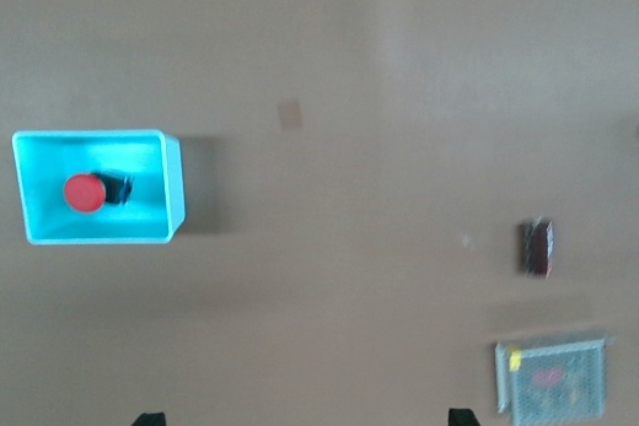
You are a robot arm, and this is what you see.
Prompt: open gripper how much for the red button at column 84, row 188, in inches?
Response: ~1.5 inches

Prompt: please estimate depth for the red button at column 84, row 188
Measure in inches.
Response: ~17.9 inches

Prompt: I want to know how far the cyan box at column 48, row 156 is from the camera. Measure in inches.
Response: ~19.4 inches

